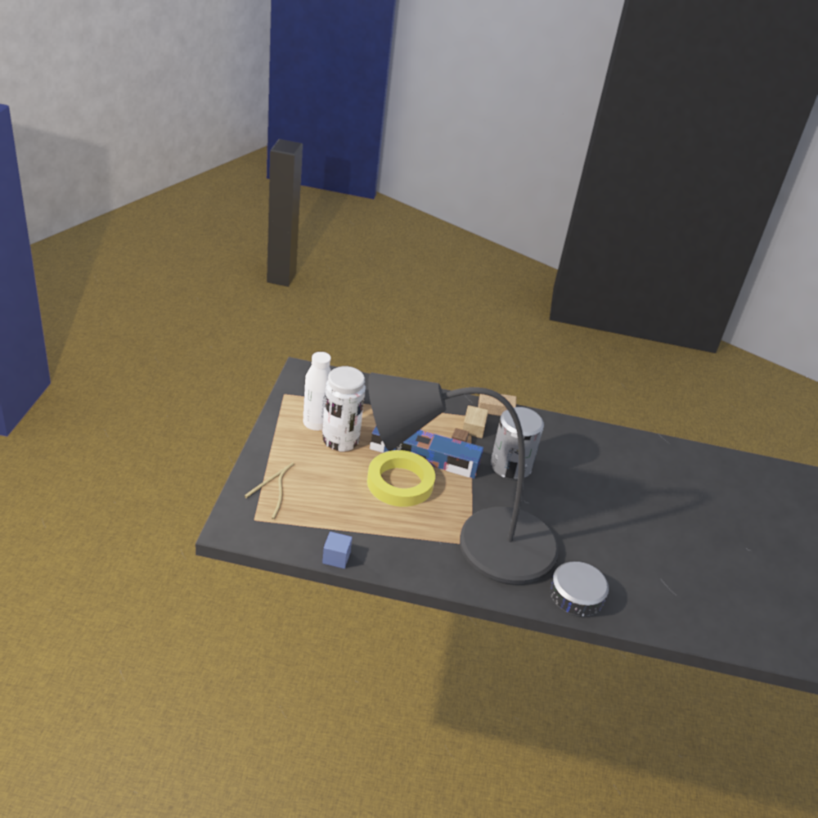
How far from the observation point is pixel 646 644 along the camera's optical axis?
56.15 inches

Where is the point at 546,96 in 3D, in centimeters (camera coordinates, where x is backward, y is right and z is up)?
(-369.0, 52.9, 120.4)

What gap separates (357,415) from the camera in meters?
1.633

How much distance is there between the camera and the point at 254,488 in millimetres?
1574

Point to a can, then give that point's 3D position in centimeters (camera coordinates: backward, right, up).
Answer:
(579,589), at (-144.6, 25.8, -27.3)

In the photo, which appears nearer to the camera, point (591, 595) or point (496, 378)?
point (591, 595)

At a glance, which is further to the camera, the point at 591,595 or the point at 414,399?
the point at 591,595

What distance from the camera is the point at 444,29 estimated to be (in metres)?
3.804

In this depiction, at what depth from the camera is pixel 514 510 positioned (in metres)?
1.486

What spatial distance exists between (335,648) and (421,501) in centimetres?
95.3

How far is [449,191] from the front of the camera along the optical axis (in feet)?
13.653

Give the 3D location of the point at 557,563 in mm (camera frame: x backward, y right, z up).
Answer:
(-1530, 238, -247)

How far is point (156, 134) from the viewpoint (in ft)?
13.119

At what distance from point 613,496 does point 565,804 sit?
88.6cm

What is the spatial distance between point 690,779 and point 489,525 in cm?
110.3

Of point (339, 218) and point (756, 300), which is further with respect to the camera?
point (339, 218)

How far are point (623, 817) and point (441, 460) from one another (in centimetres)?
105.2

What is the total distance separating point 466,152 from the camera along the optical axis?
4.016 m
